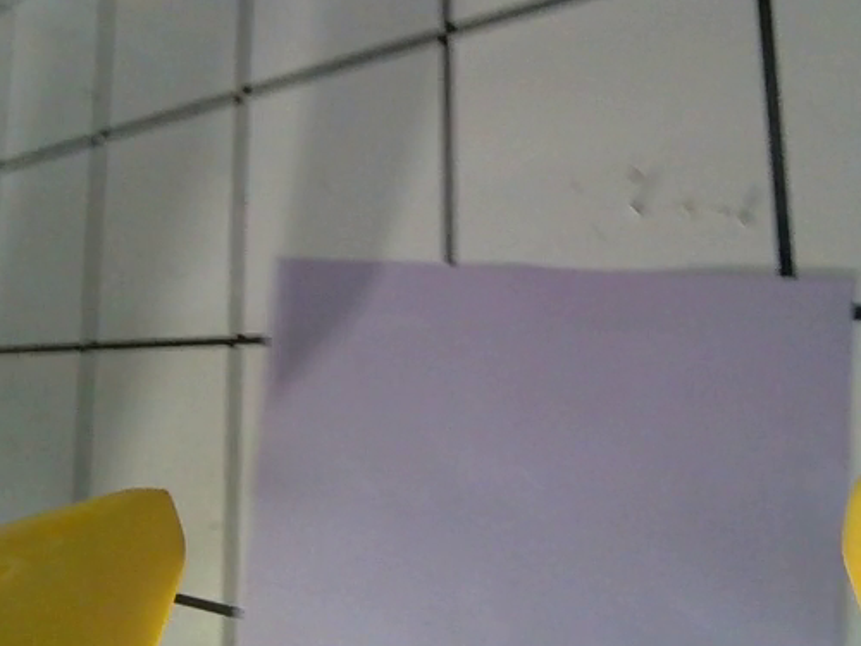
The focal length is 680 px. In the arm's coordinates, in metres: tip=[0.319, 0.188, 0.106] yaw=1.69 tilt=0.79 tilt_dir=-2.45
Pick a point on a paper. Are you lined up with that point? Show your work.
Paper: at (529, 469)
Spot straight below the gripper: (687, 455)
Error right in the picture: about -0.046 m
Error up in the picture: about -0.005 m
Picture right, in the arm's axes = (cos(yaw), sin(yaw)) = (cos(1.69), sin(1.69)) = (-0.119, 0.993)
Picture up, in the arm's axes = (-sin(yaw), cos(yaw)) = (-0.993, -0.119)
Move = error right * picture right + error up * picture up = -0.046 * (-0.119, 0.993) + (-0.005) * (-0.993, -0.119) = (0.010, -0.045) m
Target = tip + move = (0.319, 0.188) + (0.010, -0.045) = (0.329, 0.143) m
Length of the move = sqrt(0.010^2 + (-0.045)^2) = 0.046 m
Lined up (within 0.02 m)? 0.046 >= 0.02, so no
